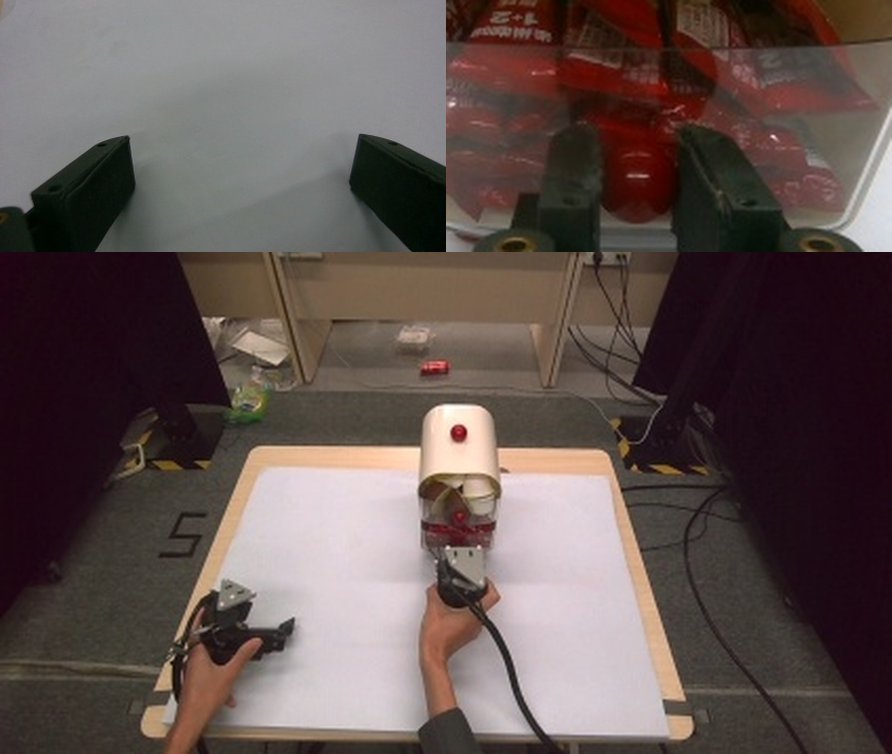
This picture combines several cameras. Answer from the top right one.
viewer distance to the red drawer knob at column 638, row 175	84 millimeters
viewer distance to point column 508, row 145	117 millimeters
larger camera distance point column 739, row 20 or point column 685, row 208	Point column 739, row 20
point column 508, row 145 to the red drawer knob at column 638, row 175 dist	47 millimeters
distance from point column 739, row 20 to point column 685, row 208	52 millimeters
